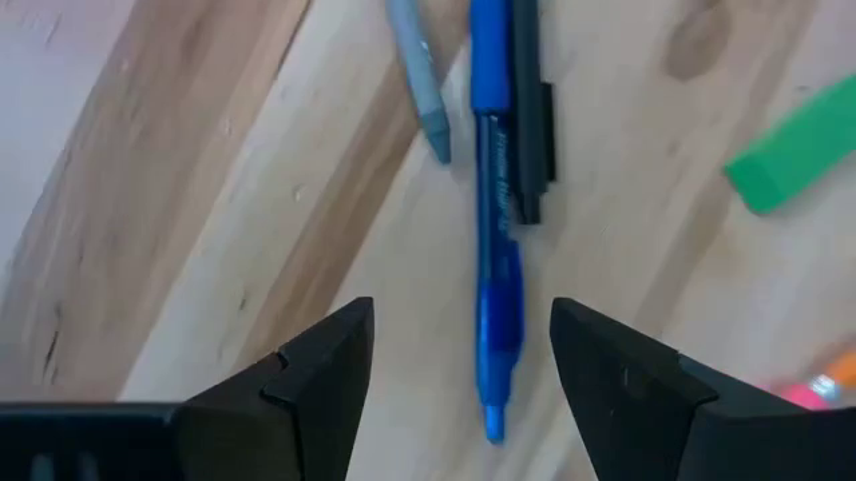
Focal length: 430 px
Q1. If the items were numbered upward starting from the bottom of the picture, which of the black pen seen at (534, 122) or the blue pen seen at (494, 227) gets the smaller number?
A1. the blue pen

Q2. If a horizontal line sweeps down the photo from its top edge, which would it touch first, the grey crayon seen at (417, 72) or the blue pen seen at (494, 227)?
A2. the grey crayon

